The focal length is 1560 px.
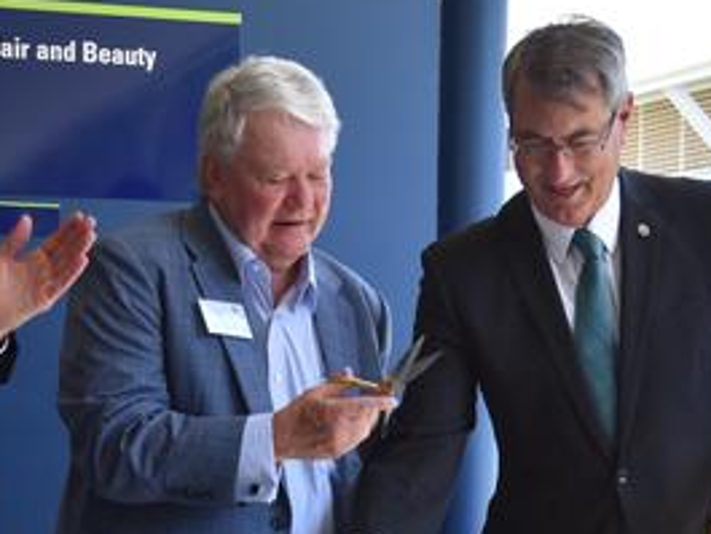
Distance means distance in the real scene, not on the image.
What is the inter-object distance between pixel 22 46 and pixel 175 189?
455 millimetres

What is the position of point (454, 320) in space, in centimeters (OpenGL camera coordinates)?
(15, -8, -238)

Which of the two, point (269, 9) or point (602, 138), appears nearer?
point (602, 138)

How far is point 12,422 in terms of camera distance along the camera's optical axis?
11.1 ft

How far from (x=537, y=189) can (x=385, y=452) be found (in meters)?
0.46

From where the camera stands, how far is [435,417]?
93.1 inches

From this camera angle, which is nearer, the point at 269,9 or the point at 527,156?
the point at 527,156

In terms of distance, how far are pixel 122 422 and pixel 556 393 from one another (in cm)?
63

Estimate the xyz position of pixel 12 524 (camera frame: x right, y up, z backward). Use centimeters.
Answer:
(-75, -56, -337)

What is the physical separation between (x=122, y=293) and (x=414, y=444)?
1.63 ft

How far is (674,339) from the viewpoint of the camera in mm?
2277

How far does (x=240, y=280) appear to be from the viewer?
91.8 inches

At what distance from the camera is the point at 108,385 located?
2.22 meters

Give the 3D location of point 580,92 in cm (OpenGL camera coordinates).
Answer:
(32, 25, -224)

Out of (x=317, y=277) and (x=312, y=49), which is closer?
(x=317, y=277)

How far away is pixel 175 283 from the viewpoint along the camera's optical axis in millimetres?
2287

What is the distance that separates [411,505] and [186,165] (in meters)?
1.45

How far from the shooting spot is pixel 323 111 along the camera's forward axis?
90.2 inches

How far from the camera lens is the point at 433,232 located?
3.73 metres

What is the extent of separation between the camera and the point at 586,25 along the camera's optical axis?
2.31 metres

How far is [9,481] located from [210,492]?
53.3 inches
